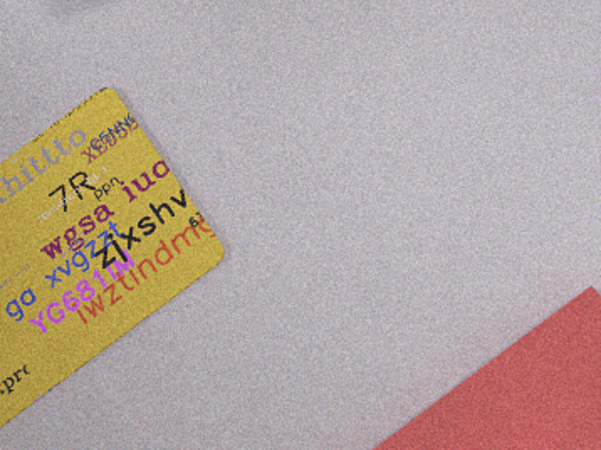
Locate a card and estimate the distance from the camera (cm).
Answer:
(24, 281), 19.8 cm

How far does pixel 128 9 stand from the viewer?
0.211 meters

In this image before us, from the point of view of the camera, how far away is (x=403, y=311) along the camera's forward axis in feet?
0.572

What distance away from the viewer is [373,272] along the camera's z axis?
178 millimetres

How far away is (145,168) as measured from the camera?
0.649 ft

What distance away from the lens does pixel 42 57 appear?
214 millimetres

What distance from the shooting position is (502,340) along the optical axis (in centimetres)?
16.7

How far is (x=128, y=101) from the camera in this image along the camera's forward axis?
205mm

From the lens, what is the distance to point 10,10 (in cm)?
22.0

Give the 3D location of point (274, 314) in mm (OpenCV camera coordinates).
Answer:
(-6, 20, 182)

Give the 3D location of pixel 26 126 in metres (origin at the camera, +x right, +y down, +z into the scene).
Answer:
(-0.066, -0.023, 0.210)
